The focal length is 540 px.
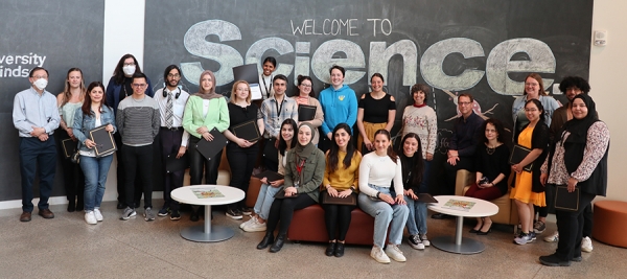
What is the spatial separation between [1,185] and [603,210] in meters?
6.70

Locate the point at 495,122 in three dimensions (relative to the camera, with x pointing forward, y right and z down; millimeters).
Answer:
(5980, 2028, -186)

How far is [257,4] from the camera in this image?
721 cm

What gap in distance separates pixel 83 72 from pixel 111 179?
1.39 m

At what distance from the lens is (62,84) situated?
255 inches

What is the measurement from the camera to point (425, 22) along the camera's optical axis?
23.1 feet

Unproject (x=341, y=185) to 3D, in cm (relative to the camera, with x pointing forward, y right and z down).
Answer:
(526, 27, 45)

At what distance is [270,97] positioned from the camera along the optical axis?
6.57m

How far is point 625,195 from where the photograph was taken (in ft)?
19.9

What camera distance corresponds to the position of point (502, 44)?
678 cm

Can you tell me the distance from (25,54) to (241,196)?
10.4ft

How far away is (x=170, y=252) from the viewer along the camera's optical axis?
4.93 metres

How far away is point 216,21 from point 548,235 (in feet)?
15.9

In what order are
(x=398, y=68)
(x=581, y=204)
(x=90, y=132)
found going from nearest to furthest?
(x=581, y=204) < (x=90, y=132) < (x=398, y=68)

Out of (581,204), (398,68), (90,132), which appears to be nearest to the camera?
(581,204)

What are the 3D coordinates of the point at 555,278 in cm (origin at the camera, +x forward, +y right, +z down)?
(458, 206, 118)

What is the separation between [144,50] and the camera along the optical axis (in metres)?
6.98

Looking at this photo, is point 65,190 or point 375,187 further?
point 65,190

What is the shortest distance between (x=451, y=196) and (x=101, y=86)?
3.94 meters

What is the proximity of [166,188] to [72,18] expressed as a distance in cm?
238

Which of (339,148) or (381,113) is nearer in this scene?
(339,148)

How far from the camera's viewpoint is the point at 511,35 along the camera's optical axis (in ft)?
22.1

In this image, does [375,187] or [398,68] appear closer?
[375,187]
